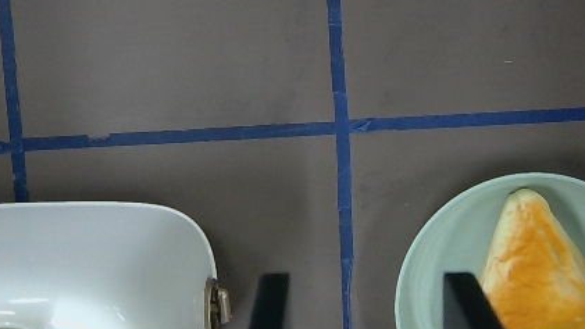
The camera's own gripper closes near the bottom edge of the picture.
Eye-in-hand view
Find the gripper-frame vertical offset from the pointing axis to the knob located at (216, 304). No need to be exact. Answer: 13 cm down.
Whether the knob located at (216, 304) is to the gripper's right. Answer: no
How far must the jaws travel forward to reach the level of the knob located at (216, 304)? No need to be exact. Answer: Approx. 28 cm.
